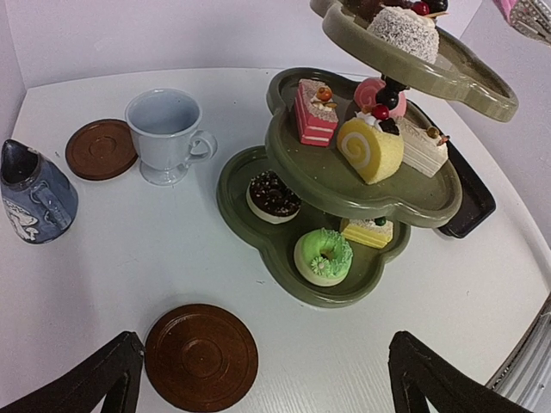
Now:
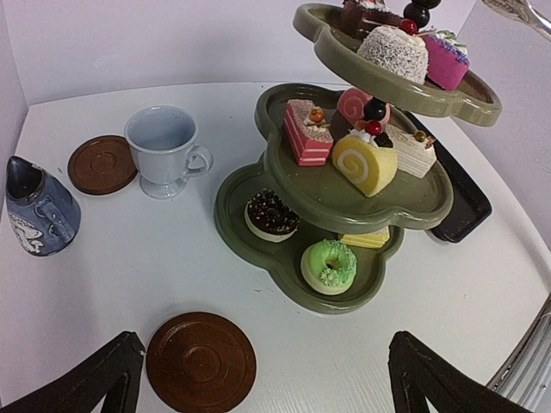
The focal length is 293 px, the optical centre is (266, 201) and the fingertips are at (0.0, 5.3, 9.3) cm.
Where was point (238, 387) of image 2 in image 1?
[240, 383]
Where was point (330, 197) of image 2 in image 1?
[329, 178]
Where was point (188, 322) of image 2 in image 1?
[188, 314]
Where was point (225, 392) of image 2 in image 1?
[226, 388]
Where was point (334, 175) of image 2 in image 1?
[337, 159]
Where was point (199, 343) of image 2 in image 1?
[199, 336]
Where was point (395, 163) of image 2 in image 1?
[400, 152]
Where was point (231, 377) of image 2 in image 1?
[232, 372]
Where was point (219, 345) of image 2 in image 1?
[220, 338]
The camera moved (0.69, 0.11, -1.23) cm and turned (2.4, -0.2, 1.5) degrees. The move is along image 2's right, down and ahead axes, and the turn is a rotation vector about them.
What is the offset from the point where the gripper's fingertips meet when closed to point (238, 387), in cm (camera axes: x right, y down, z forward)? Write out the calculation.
Same point in image 1: (240, 383)
Lens distortion: too large to triangulate
Depth ≈ 24.6 cm
Right of the camera ≈ -2.7 cm
Down from the camera ≈ 18.1 cm
From the fingertips = (right, down, depth) - fingertips = (-2.7, 18.1, 24.6) - (0.0, 5.3, 9.3) = (-2.7, 12.8, 15.3) cm
Is that point where the fingertips would close? no
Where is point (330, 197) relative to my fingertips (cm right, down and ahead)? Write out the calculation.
Same point in image 1: (329, 178)
Lens distortion: small
Corrected for the turn = (329, 178) rotated by (-2.4, 0.2, -1.5) degrees = (329, 189)
Disparity in y = 189 - 197 = -8 px, too small to triangulate
Depth ≈ 24.9 cm
Right of the camera = (x - centre x) * depth / focal length = (330 - 266) * 24.9 / 293 = 5.4 cm
Down from the camera = (y - centre y) * depth / focal length = (197 - 201) * 24.9 / 293 = -0.3 cm
From the fingertips = (right, down, depth) - fingertips = (5.4, -0.3, 24.9) - (0.0, 5.3, 9.3) = (5.4, -5.6, 15.6) cm
Is that point where the fingertips would close? no
